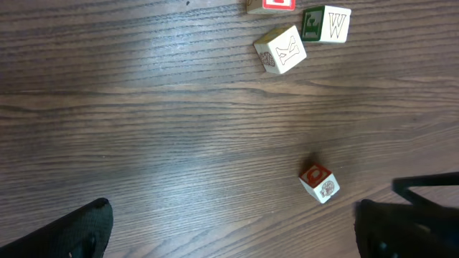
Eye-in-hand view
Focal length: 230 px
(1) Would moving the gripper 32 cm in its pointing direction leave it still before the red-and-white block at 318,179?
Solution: no
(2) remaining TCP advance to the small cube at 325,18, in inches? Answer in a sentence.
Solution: Ignoring sideways offset, the small cube at 325,18 is ahead of the fingertips along the gripper's pointing direction by 6.0 in.
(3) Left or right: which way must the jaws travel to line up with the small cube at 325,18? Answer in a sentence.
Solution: The small cube at 325,18 lies to the gripper's right.
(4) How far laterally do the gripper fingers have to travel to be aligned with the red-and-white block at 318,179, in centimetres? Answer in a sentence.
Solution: The left/right gap between the gripper fingers and the red-and-white block at 318,179 measures 10.2 cm to the right.
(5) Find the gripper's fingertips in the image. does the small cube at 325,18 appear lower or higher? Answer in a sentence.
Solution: The small cube at 325,18 is higher in the image.
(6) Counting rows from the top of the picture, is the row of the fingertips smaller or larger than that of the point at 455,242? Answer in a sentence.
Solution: The row number is smaller for the fingertips.
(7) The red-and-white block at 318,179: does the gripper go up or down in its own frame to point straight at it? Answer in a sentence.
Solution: In the gripper frame, pointing straight at the red-and-white block at 318,179 requires the gripper to move down.
